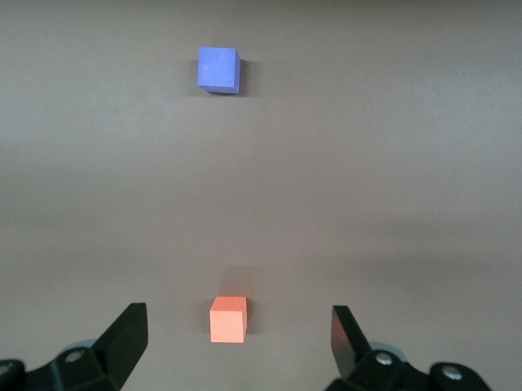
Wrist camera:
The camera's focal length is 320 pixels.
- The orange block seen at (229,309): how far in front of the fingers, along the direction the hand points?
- 39.9 cm
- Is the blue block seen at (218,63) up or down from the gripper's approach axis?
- Up
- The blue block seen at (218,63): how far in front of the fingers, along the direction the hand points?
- 37.2 cm
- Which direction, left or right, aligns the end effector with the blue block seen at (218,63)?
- Left
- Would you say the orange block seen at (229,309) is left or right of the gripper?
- Left
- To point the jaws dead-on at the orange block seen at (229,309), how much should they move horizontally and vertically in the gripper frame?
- 4.7 cm left and 19.7 cm down
